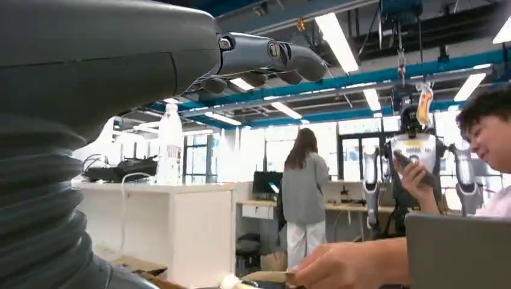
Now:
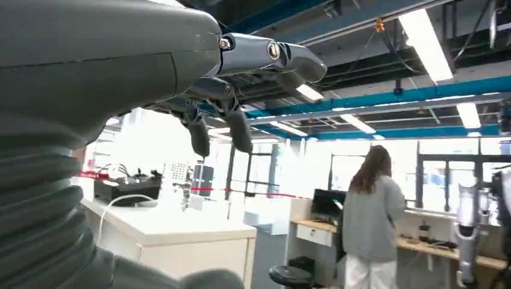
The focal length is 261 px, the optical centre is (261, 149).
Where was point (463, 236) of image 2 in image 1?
[368, 191]
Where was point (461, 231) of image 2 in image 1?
[367, 187]
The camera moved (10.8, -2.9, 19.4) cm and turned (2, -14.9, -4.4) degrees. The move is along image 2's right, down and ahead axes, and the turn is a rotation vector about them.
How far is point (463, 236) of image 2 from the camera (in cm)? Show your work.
In image 1: (368, 191)
Lens distortion: small
Corrected for the turn = (368, 191) rotated by (-2, 14.9, 4.4) degrees = (455, 220)
Shift in y = 220 − 236 = -16 px
Pixels from centre = 220 − 149 = 71 px
Depth = (focal length × move down − pixels from centre × move ahead) / shift = (261 × (-2.9) − 71 × 19.4) / (-16) = (-756.9 − 1377.4) / (-16) = -2134.3 / (-16) = 133.4 cm
